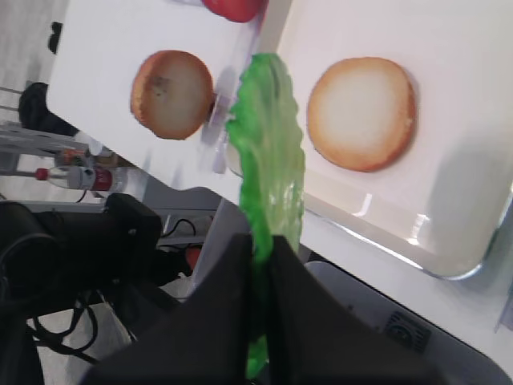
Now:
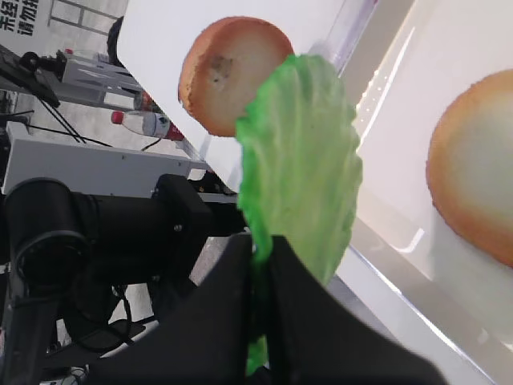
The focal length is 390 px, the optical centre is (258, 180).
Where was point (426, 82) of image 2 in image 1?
[299, 79]
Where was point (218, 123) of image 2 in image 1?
[164, 127]
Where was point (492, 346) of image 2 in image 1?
[363, 225]
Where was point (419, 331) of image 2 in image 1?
[323, 238]
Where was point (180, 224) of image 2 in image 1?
[134, 228]
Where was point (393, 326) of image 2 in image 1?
[308, 242]
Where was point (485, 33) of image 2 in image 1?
[326, 45]
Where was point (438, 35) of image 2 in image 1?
[301, 50]
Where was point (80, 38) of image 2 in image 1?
out of view
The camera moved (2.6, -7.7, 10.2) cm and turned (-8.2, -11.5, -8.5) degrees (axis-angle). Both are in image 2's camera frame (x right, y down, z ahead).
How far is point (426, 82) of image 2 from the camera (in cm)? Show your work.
Same point in image 1: (299, 79)
Lens distortion: small
Without the rotation = (299, 79) rotated by (8.2, 11.5, 8.5) degrees = (406, 24)
Parallax in y = 24 - 82 = -58 px
Pixels from centre = 24 - 180 = -156 px
Depth = (focal length × move down - pixels from centre × move ahead) / parallax = (390 × (-7.7) - (-156) × 10.2) / (-58) = (-3003 - (-1591.2)) / (-58) = -1411.8 / (-58) = 24.3 cm
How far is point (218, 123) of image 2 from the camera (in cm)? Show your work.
Same point in image 1: (164, 127)
Lens distortion: small
Without the rotation = (164, 127) rotated by (8.2, 11.5, 8.5) degrees = (255, 63)
Parallax in y = 63 - 123 = -60 px
Pixels from centre = 63 - 180 = -117 px
Depth = (focal length × move down - pixels from centre × move ahead) / parallax = (390 × (-7.7) - (-117) × 10.2) / (-60) = (-3003 - (-1193.4)) / (-60) = -1809.6 / (-60) = 30.2 cm
